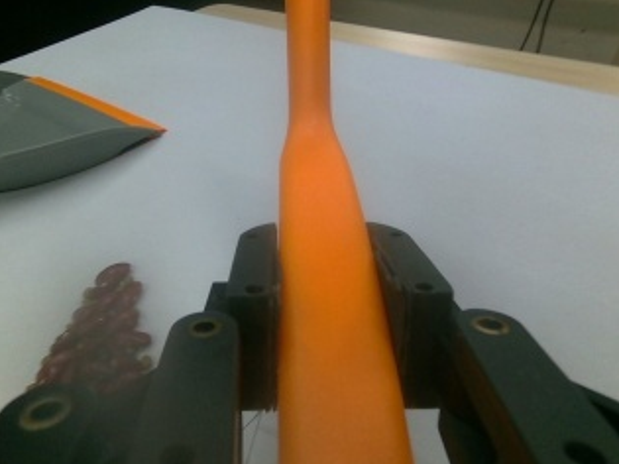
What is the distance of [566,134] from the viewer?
25.6cm

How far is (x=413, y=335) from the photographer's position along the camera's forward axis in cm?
7.7

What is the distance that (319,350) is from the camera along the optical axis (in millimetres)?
76

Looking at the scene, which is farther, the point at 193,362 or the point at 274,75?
the point at 274,75

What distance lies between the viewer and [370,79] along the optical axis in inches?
12.74

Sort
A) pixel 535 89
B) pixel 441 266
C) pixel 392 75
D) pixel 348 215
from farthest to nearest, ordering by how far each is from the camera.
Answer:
pixel 392 75 → pixel 535 89 → pixel 441 266 → pixel 348 215

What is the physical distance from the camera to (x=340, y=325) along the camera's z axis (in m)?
0.079

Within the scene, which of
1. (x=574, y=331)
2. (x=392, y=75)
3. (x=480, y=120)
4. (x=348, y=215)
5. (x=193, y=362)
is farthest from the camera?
(x=392, y=75)

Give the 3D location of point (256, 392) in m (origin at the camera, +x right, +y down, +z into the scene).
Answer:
(-0.010, 0.029, 0.078)

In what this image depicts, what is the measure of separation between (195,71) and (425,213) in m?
0.248

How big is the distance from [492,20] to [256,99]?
1166 mm

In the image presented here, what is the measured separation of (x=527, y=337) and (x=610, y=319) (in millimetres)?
124

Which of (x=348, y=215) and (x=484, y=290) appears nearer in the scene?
(x=348, y=215)

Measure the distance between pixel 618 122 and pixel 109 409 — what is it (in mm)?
305

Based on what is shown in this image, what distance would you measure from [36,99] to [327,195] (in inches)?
13.08

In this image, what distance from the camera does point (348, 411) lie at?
2.70 inches

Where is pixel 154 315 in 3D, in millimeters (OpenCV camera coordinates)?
(-64, 34, 172)

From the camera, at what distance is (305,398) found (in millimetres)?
71

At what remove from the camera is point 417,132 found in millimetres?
266

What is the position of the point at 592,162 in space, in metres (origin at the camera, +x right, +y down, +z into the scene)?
(0.149, -0.037, 0.234)

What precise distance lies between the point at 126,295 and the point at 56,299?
1.29 inches

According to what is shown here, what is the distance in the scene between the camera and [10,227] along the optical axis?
0.218 meters

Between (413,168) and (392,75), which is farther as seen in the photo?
(392,75)
